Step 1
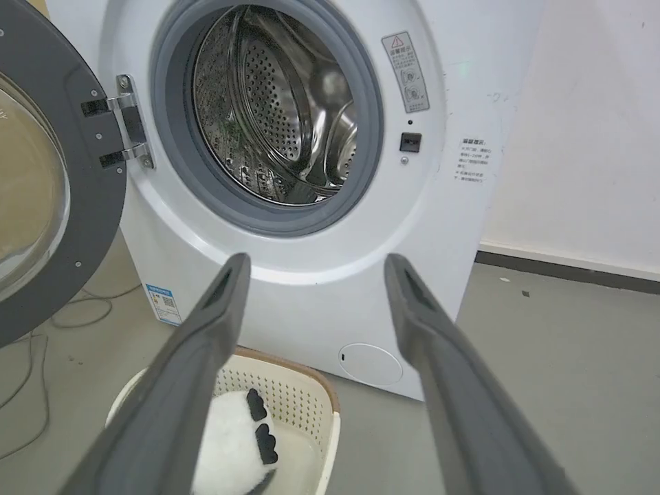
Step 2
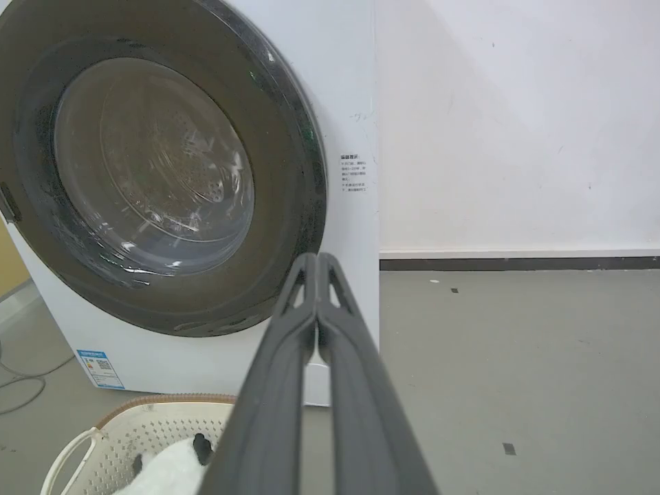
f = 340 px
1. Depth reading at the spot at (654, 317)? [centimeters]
Relative to the camera, the spot at (654, 317) sits at a depth of 82.4 cm.
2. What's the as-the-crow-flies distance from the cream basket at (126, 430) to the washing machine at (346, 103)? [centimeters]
In the real scene, the cream basket at (126, 430) and the washing machine at (346, 103) are separated by 59.9 cm, point to point.
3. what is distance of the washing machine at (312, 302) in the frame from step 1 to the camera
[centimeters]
The washing machine at (312, 302) in the frame from step 1 sits 57.1 cm from the camera.
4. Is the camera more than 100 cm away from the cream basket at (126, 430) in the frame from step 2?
no
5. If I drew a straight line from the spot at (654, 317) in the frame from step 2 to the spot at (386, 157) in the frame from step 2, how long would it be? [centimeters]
The distance separating the spot at (654, 317) in the frame from step 2 and the spot at (386, 157) in the frame from step 2 is roughly 76.0 cm.
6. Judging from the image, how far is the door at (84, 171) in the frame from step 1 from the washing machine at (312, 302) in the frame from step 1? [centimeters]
The washing machine at (312, 302) in the frame from step 1 lies at a distance from the door at (84, 171) in the frame from step 1 of about 39.4 cm.
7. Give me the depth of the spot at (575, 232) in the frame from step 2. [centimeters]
Measured from the camera, the spot at (575, 232) in the frame from step 2 is 97.1 cm away.
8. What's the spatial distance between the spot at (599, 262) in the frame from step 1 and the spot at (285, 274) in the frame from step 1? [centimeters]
The direct distance between the spot at (599, 262) in the frame from step 1 and the spot at (285, 274) in the frame from step 1 works out to 85.2 cm.
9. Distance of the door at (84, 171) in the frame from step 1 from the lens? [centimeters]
Measured from the camera, the door at (84, 171) in the frame from step 1 is 45.0 cm away.
